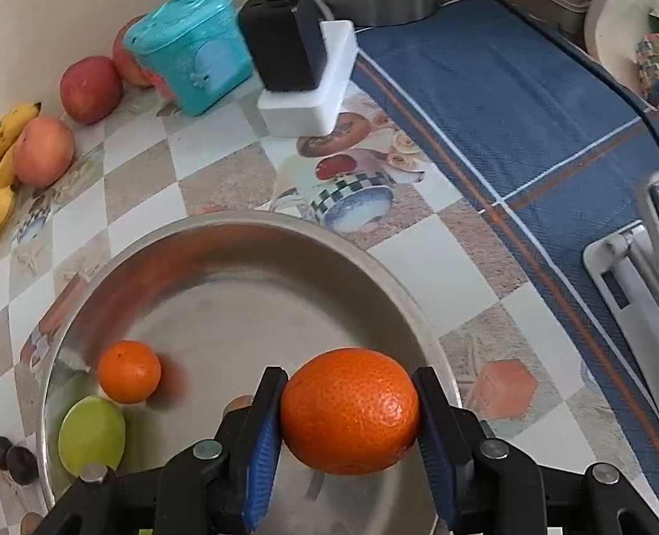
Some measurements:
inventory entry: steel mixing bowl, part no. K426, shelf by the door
- How far does the camera sit from the orange @ 351,419, in centimeters? Return JSON.
- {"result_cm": 8.7}
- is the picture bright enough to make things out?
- yes, it's well lit
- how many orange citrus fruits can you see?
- two
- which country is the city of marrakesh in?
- morocco
- Tell me how far it is between the spot at 471,500 and the spot at 543,165. Report lengths in centimeters. Return JSON.
- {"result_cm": 21.6}
- Depth difference? the spot at 375,299 vs. the spot at 433,417. Report lengths in centimeters. Return JSON.
- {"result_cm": 8.3}
- what's the real distance the spot at 433,417 to the orange @ 351,419
Report lengths in centimeters. Return JSON.
- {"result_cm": 2.0}
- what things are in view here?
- there's a metal bowl, citrus fruits, a green fruit, bananas, some reddish round fruits, a teal container, a black plug on a white power strip and a gripper on a checkered tablecloth.
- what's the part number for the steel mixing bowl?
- the part number is K426.
